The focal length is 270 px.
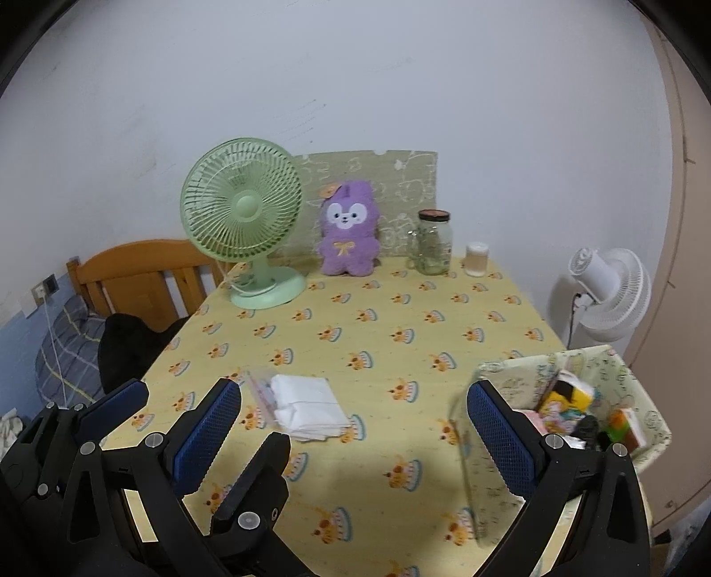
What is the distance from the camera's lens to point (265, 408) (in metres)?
0.291

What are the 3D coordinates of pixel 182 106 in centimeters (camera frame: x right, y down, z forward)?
(-47.1, -54.6, 49.2)

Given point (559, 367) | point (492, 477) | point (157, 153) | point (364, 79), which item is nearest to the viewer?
point (492, 477)

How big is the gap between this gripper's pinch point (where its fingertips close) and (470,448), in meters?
0.166

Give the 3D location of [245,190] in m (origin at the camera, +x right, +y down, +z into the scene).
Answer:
(-0.168, -0.178, 0.377)

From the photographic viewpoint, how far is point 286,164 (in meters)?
0.401

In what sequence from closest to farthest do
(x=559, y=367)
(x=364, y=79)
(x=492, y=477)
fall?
(x=492, y=477)
(x=559, y=367)
(x=364, y=79)

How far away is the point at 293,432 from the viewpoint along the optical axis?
24.2 cm

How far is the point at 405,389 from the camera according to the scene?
0.332m

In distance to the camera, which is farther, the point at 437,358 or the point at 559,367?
the point at 437,358

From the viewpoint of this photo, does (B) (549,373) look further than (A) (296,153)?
No

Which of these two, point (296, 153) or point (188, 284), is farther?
point (188, 284)

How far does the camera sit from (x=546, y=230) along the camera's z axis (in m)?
0.633

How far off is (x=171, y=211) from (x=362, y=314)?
656 mm

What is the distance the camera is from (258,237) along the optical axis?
433 millimetres

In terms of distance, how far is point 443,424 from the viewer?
0.917ft

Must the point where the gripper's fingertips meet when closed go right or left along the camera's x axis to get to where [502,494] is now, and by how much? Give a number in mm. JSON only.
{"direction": "right", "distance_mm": 101}

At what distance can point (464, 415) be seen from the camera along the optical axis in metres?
0.239

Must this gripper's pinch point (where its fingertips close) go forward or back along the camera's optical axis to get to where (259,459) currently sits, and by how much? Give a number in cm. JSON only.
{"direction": "back", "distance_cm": 4.4}

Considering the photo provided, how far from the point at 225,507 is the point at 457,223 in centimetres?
72.5

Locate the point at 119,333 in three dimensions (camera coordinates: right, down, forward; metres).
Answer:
(-0.720, 0.088, 0.613)

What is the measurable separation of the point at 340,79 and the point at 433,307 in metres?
0.564

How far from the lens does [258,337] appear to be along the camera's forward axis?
444mm

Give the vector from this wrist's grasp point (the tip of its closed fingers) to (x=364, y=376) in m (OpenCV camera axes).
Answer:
(0.013, 0.060, 0.228)

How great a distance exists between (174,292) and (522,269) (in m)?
1.122

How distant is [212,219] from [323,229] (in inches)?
11.28

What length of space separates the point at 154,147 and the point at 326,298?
701 millimetres
